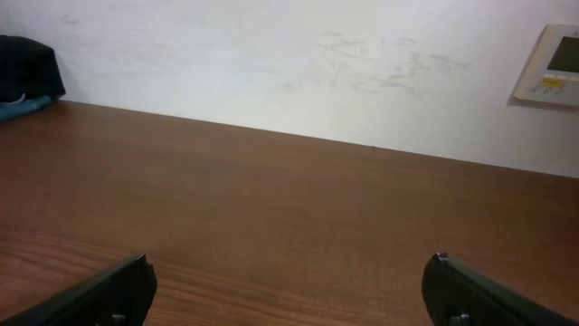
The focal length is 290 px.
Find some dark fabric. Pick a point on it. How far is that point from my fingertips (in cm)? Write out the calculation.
Where the fingertips would meet: pixel (286, 269), depth: about 9.5 cm
Dark fabric: pixel (29, 67), depth: about 59.8 cm
Forward = object depth - fingertip depth = 59.8 - 9.5 = 50.3 cm
Right of the fingertips: about -52.9 cm
Down from the fingertips: about -22.9 cm
Total distance = sqrt(forward^2 + right^2 + down^2) = sqrt(50.3^2 + (-52.9)^2 + (-22.9)^2) = 76.5 cm
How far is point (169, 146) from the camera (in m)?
0.529
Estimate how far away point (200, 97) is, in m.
0.636
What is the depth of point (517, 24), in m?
0.492
